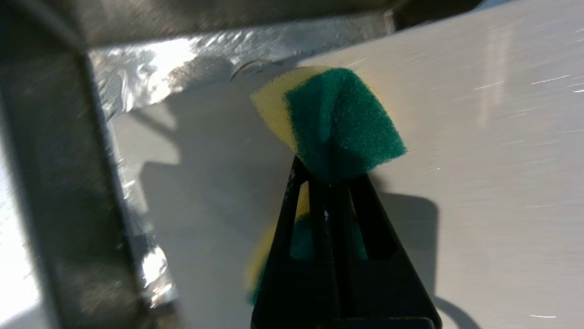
Q: Compare the depth of the point at (50, 59) and the point at (207, 79); which is closer to the camera?
A: The point at (50, 59)
Q: I need to know which is nearer the camera, the point at (20, 313) or the point at (302, 33).
A: The point at (20, 313)
Q: How far from the camera would you say the point at (211, 63) is (millimetres)?
A: About 513mm
Q: Along the viewing direction, how far away is the point at (111, 57) (millimetres)?
A: About 480mm
Q: What depth would a depth sensor at the camera report for the point at (280, 49) (millimetres)?
A: About 540mm
